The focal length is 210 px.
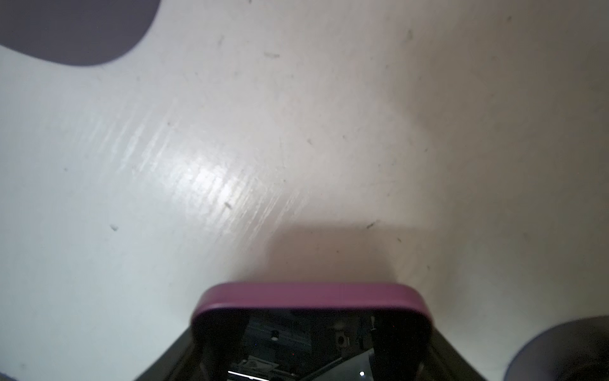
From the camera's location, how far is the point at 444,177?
86mm

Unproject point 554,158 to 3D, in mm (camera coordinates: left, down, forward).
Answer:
(-99, -11, 85)

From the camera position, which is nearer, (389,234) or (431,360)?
(431,360)

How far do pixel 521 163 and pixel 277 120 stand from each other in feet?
0.321

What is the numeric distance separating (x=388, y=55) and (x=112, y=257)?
13.0cm

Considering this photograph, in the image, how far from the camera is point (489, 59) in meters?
0.077

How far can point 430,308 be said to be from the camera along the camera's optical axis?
0.098m

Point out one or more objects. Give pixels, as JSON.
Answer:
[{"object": "phone", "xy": [309, 306]}]

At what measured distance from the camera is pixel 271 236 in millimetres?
87

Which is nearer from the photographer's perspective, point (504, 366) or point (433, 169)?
point (433, 169)

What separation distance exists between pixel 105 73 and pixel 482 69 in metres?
0.134

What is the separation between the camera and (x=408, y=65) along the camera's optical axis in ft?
0.251

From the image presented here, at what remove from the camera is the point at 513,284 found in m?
0.097

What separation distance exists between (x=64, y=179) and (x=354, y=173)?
0.359ft

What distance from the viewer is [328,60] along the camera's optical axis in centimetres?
7.5

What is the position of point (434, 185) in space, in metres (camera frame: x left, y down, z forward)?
(-0.051, -0.001, 0.086)

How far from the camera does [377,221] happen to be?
88 mm
